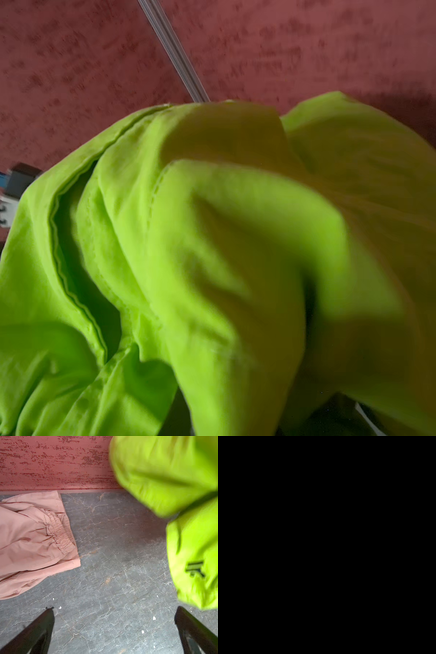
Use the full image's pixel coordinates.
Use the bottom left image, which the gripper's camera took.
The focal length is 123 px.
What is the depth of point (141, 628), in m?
0.343
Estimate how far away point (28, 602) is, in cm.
32.8
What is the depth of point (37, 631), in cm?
7.4
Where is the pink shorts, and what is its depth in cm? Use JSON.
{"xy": [17, 549], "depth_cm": 32.2}
